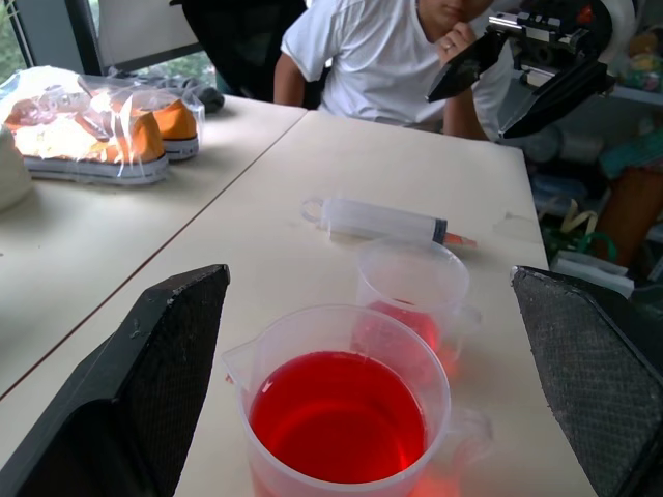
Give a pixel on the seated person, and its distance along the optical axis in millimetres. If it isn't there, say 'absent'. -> x=383, y=61, 958 mm
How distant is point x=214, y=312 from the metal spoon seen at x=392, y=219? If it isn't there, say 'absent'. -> absent
